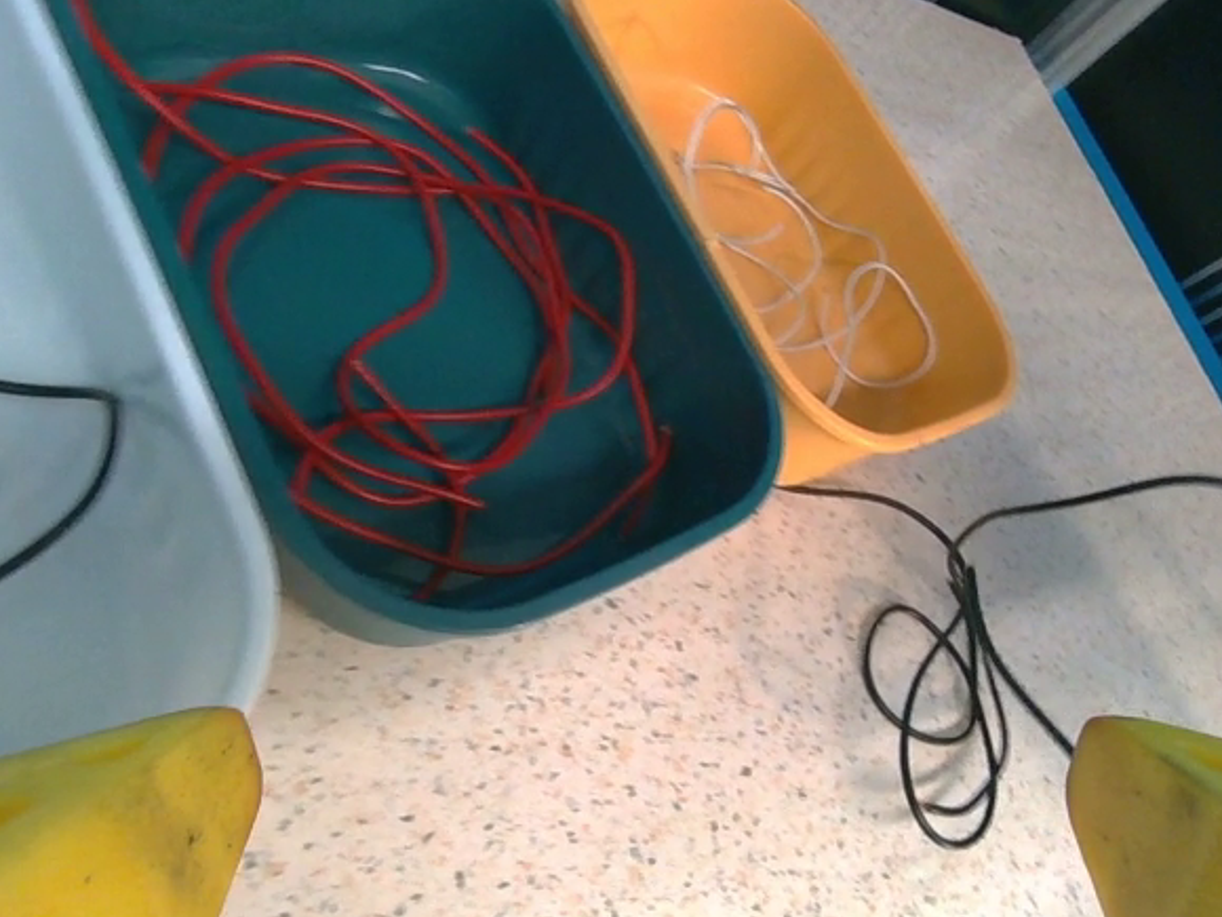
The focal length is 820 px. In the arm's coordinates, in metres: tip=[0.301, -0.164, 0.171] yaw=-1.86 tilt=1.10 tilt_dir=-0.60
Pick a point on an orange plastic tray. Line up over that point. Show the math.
Orange plastic tray: at (687, 32)
Going straight down, the gripper lands at: (345, 861)
Error right in the image ~ 0.080 m
Error up in the image ~ 0.369 m
Image right, in the arm's axes = (cos(yaw), sin(yaw)) = (cos(-1.86), sin(-1.86)) = (-0.285, -0.958)
Image up, in the arm's axes = (-sin(yaw), cos(yaw)) = (0.958, -0.285)
Move = error right * image right + error up * image up = 0.080 * (-0.285, -0.958) + 0.369 * (0.958, -0.285) = (0.331, -0.182) m
New position = tip + move = (0.301, -0.164) + (0.331, -0.182) = (0.632, -0.346) m
Distance to move = sqrt(0.331**2 + (-0.182)**2) = 0.378 m
Already lined up (within 0.02 m)? 0.378 >= 0.02, so no
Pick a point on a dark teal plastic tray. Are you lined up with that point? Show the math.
Dark teal plastic tray: at (464, 36)
Going straight down, the gripper lands at: (345, 861)
Error right in the image ~ -0.022 m (as if seen from straight overhead; perspective puts the point's pixel right of the landing spot)
Error up in the image ~ 0.287 m
Image right, in the arm's axes = (cos(yaw), sin(yaw)) = (cos(-1.86), sin(-1.86)) = (-0.285, -0.958)
Image up, in the arm's axes = (-sin(yaw), cos(yaw)) = (0.958, -0.285)
Move = error right * image right + error up * image up = -0.022 * (-0.285, -0.958) + 0.287 * (0.958, -0.285) = (0.281, -0.061) m
New position = tip + move = (0.301, -0.164) + (0.281, -0.061) = (0.582, -0.225) m
Distance to move = sqrt(0.281**2 + (-0.061)**2) = 0.288 m
Lined up (within 0.02 m)? 0.288 >= 0.02, so no
